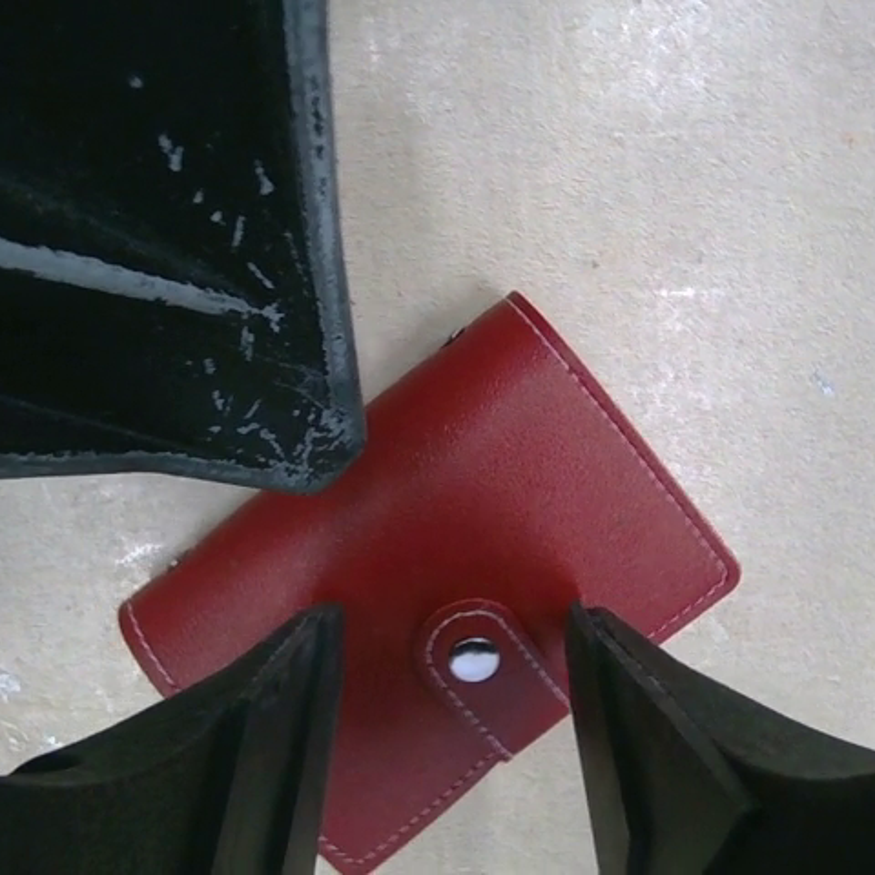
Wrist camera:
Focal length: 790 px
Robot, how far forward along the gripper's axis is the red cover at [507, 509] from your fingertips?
About 20 millimeters along the axis.

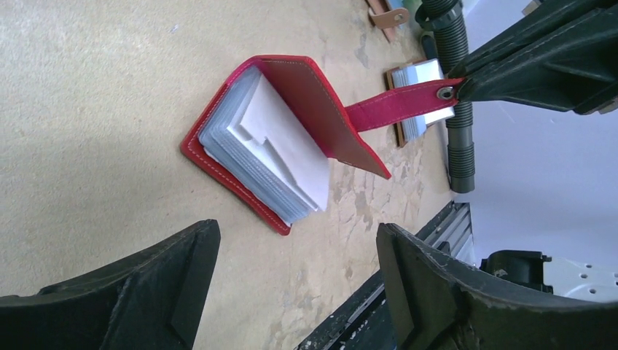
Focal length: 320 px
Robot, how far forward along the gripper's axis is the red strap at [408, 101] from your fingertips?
About 61 millimeters along the axis.

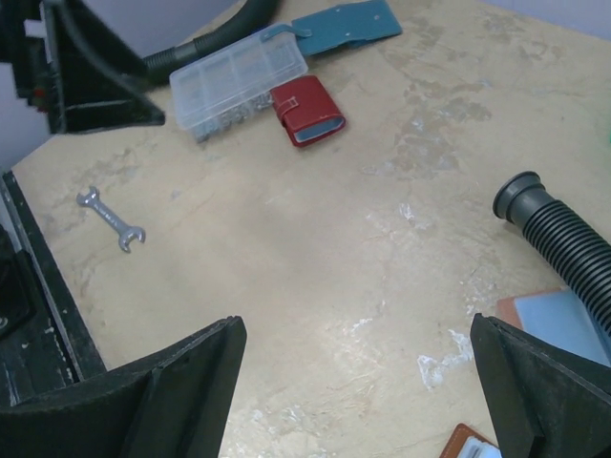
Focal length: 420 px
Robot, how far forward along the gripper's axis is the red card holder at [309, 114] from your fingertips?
About 418 millimeters along the axis.

